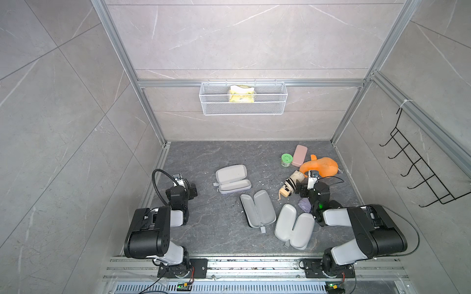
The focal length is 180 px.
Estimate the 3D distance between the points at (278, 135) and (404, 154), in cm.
65.6
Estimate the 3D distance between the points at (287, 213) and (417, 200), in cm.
51.1
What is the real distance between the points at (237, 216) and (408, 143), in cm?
79.5
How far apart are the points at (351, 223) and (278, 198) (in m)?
0.460
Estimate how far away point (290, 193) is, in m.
0.952
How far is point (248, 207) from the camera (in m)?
0.925
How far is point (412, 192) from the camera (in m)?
0.718
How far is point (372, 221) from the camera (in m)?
0.518
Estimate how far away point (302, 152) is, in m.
1.135
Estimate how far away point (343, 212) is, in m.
0.578
